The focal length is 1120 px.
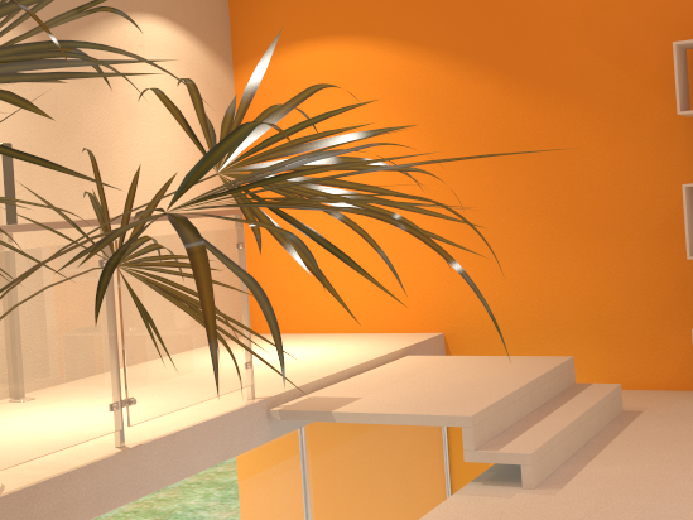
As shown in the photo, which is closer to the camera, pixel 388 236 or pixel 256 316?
pixel 388 236

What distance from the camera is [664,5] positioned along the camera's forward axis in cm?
656

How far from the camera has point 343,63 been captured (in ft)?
24.6

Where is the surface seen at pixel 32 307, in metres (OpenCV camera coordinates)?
(-1.11, 0.17, 3.92)

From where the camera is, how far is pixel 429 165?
7.29m

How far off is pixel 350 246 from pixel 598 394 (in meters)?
2.23

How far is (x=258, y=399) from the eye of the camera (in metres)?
5.28

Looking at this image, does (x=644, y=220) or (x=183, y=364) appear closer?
(x=183, y=364)

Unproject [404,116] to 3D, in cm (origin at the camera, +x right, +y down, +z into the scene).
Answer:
(38, -94, 734)

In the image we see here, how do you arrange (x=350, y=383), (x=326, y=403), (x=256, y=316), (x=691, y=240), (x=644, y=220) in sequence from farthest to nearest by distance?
(x=256, y=316) → (x=644, y=220) → (x=691, y=240) → (x=350, y=383) → (x=326, y=403)

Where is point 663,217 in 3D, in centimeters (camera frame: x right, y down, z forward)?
(187, -25, 667)

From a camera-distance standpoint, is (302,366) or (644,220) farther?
(644,220)

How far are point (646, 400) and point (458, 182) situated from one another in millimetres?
1787

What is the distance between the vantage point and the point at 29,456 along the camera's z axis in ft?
12.8

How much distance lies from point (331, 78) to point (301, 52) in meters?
0.30

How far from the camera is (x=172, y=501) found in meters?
4.66

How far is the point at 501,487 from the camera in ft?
15.7

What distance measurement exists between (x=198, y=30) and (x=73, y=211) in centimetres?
184

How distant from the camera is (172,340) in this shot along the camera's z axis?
4678 millimetres

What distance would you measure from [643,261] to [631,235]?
0.17 meters

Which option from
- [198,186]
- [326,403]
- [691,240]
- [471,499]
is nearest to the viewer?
[471,499]

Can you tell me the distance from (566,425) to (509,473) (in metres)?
0.40

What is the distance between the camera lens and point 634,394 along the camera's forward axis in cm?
669
